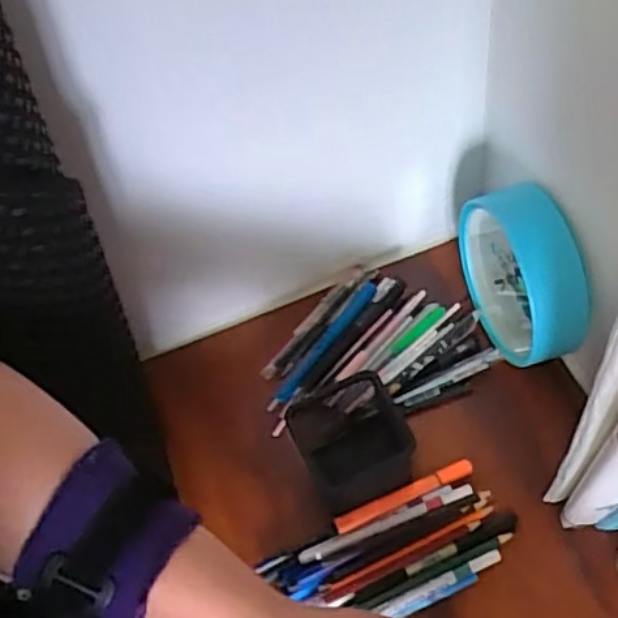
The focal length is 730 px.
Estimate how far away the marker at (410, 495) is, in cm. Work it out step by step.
Edges: (336, 528), (472, 464)
Real size across the line of sight ≈ 12.2 cm
Size in the image = √((472 − 336)² + (528 − 464)²) = 150 px
Distance from the camera = focal length × real size ÷ size in the image = 730 × 12.2 ÷ 150 = 59.4 cm
